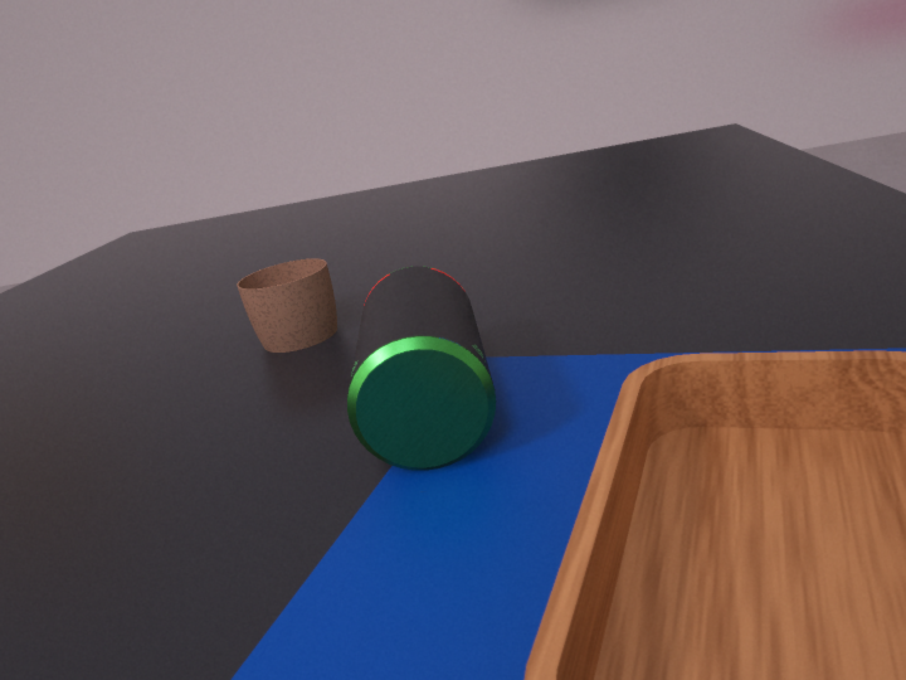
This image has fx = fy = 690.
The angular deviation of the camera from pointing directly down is 68°.
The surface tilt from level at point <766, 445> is 0°.
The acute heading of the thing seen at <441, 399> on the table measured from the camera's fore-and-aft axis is 1°.
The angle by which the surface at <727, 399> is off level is 90°.
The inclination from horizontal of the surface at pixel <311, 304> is 87°.
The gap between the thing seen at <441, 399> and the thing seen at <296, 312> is 9.4 cm.
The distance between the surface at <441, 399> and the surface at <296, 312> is 22.0 cm.
